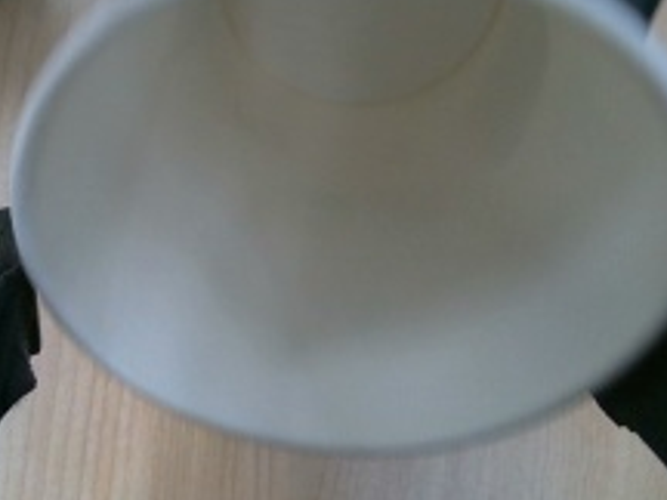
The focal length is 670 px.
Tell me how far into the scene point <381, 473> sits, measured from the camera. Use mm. 210 millimetres
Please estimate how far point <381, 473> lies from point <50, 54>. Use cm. 16.3 centimetres
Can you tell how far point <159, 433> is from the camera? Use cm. 19.4 centimetres
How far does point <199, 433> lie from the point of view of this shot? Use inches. 7.7 inches
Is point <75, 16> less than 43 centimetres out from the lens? yes
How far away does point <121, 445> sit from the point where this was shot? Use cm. 19.1 centimetres
